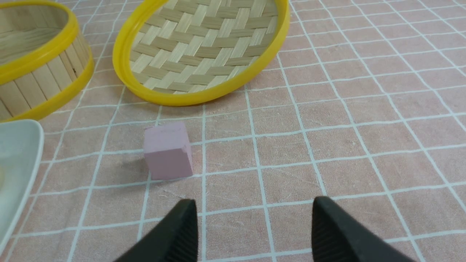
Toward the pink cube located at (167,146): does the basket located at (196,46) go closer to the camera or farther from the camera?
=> Closer.
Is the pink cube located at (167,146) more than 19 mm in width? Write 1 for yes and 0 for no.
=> 1
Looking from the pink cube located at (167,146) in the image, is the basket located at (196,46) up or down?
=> Up.
